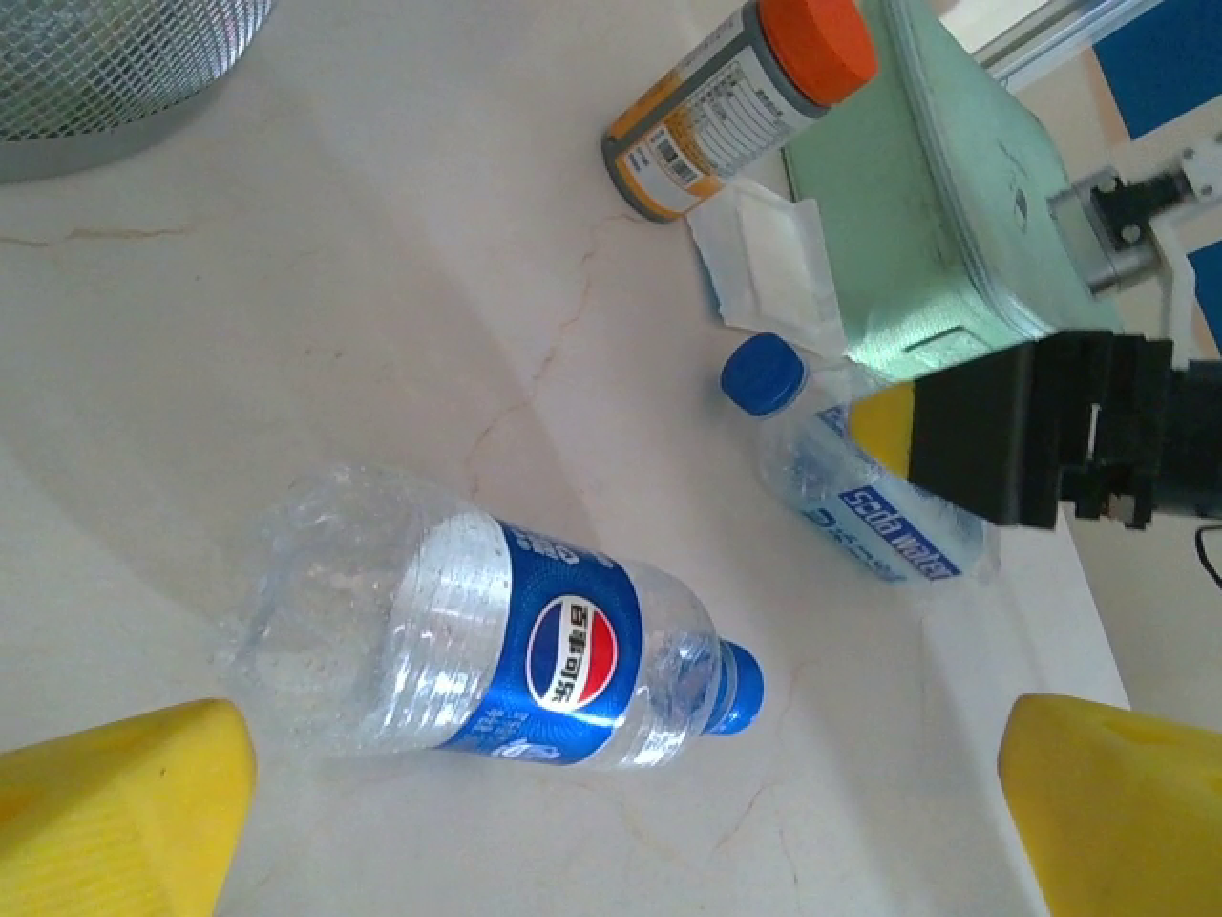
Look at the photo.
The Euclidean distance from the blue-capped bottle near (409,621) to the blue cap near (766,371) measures 19 cm.
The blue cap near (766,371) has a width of 3 cm.
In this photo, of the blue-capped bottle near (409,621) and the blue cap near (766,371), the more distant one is the blue cap.
